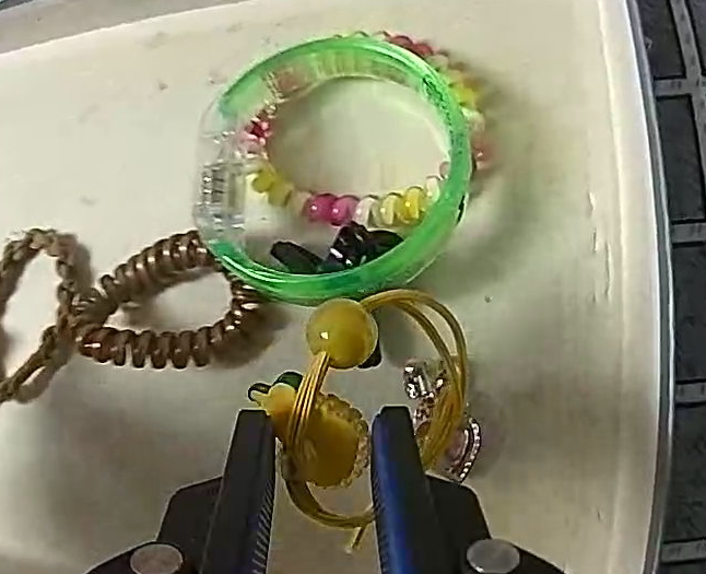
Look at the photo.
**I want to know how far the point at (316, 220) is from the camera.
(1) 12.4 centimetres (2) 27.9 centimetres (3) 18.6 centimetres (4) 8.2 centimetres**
3

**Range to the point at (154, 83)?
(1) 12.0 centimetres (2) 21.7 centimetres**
2

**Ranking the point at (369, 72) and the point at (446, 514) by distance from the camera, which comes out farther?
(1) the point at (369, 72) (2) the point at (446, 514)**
1

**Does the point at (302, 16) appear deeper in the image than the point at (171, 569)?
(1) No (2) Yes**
2

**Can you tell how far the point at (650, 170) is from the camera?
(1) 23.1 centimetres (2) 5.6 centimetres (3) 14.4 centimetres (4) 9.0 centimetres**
3

